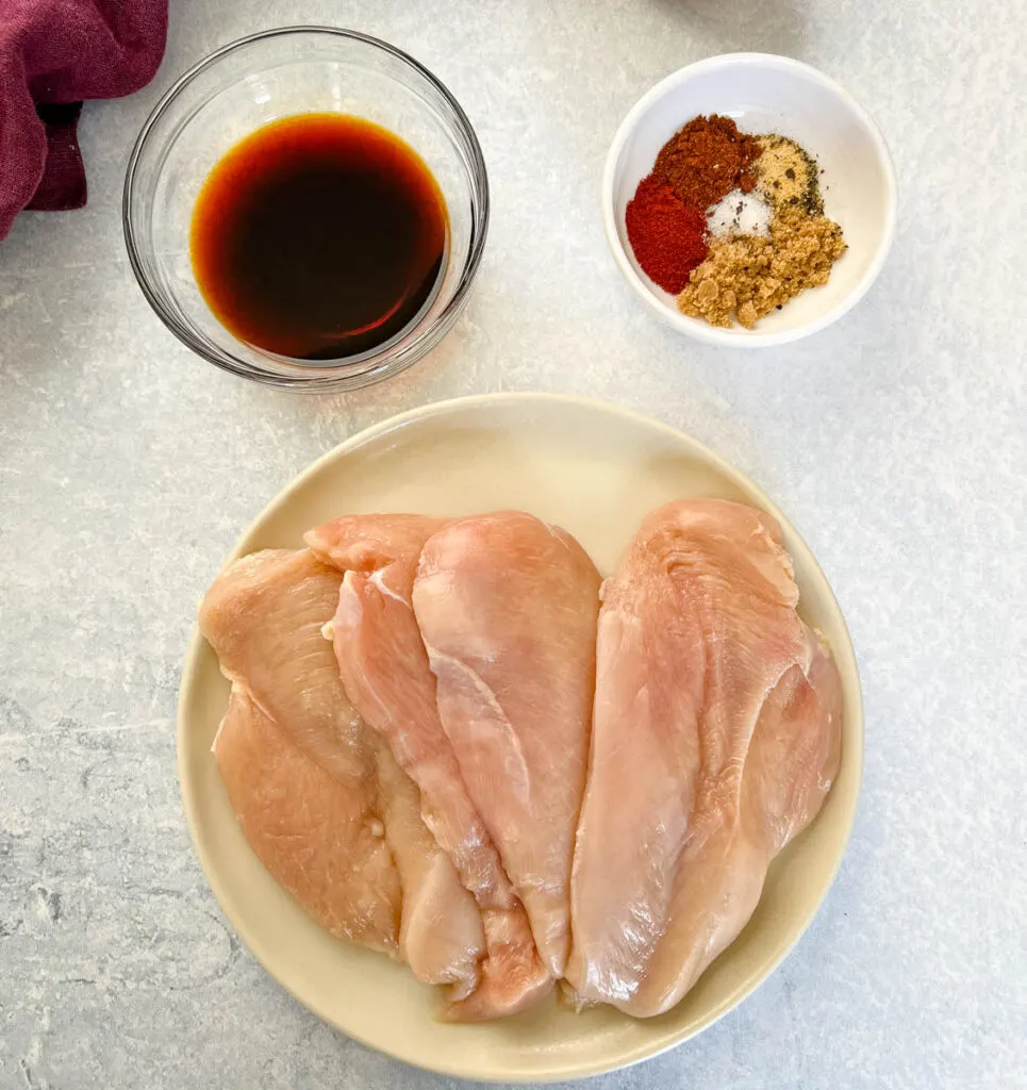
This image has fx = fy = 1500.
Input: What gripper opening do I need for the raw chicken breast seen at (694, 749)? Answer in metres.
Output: About 0.084 metres
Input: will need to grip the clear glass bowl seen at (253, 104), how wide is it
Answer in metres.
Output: About 0.138 metres
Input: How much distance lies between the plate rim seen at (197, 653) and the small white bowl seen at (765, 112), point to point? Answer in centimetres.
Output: About 30.2 centimetres
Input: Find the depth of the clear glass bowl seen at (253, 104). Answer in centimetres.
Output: About 58.1 centimetres
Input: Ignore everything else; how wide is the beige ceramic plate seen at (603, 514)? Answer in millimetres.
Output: About 250 millimetres
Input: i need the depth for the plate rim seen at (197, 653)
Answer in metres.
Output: About 0.544 metres
